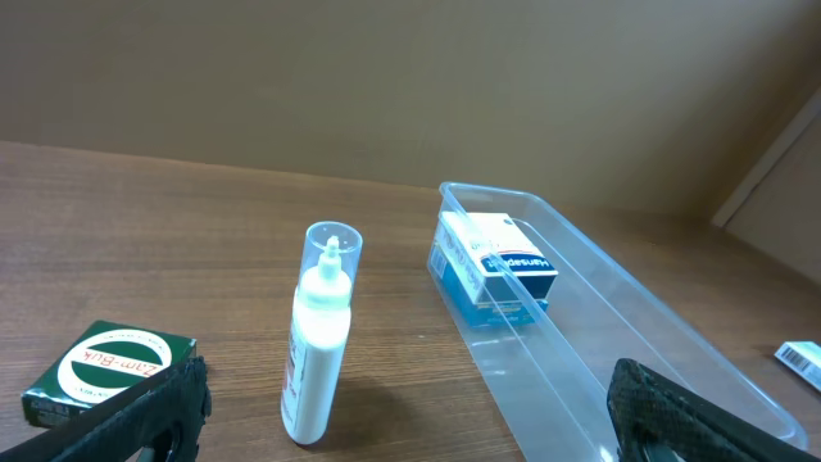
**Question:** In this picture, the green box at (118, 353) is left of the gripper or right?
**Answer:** left

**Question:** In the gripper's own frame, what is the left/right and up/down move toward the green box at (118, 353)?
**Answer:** left: 0.179 m, down: 0.106 m

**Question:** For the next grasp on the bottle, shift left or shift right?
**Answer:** left

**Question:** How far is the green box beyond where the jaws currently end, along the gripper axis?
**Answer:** 0.123 m

